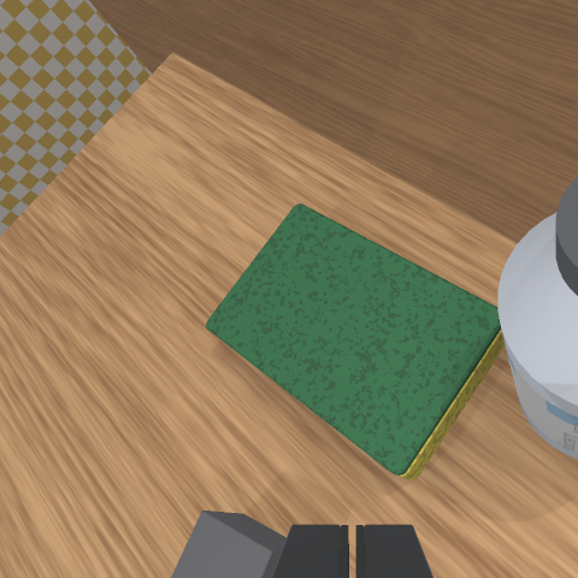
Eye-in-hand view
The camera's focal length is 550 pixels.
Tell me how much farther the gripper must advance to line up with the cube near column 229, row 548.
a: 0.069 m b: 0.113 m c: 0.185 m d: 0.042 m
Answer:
b
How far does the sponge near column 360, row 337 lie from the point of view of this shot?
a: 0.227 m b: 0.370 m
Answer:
a
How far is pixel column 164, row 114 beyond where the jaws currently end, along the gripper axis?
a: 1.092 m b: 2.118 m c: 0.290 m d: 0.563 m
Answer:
c
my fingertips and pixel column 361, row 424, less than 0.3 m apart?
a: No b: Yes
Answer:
b
